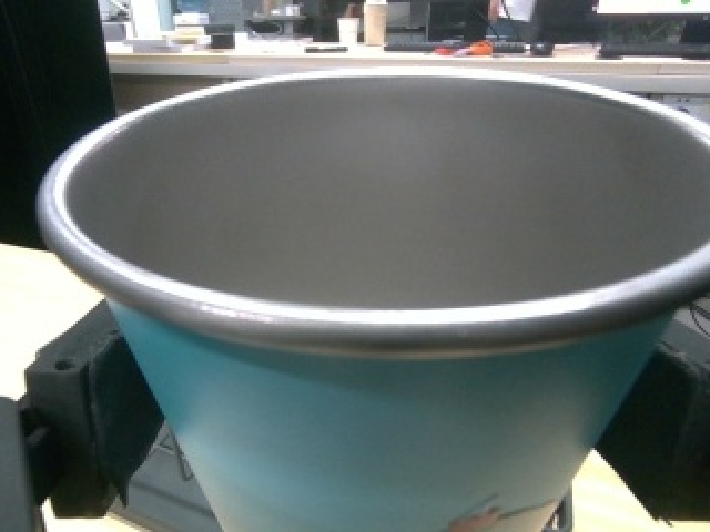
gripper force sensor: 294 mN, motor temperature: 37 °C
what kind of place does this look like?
it looks like an office or lab with cluttered desks in the background.
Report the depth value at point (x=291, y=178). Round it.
11 centimeters
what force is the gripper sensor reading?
the gripper force sensor reads 294 mN.
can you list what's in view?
a large cup, black gripper fingers, desks, keyboards, a paper cup, part of a screen
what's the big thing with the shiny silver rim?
a blue-green metal cup
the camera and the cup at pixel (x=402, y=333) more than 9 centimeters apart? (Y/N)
N
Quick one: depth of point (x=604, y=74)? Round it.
129 centimeters
